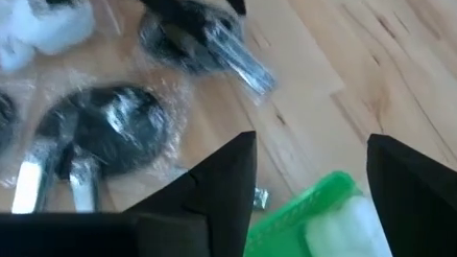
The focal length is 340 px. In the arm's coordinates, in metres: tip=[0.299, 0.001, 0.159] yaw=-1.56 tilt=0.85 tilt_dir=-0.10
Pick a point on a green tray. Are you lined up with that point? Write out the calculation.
Green tray: pixel (275, 250)
Spot straight below the gripper: (264, 214)
Error right in the picture: about 0.010 m
Error up in the picture: about -0.024 m
Picture right, in the arm's axes = (cos(yaw), sin(yaw)) = (cos(-1.56), sin(-1.56)) = (0.011, -1.000)
Picture up, in the arm's axes = (-sin(yaw), cos(yaw)) = (1.000, 0.011)
Move = error right * picture right + error up * picture up = 0.010 * (0.011, -1.000) + (-0.024) * (1.000, 0.011) = (-0.024, -0.010) m
Target = tip + move = (0.299, 0.001) + (-0.024, -0.010) = (0.275, -0.009) m
Distance to move = sqrt((-0.024)^2 + (-0.010)^2) = 0.026 m
Lined up (within 0.02 m)? 0.026 >= 0.02, so no
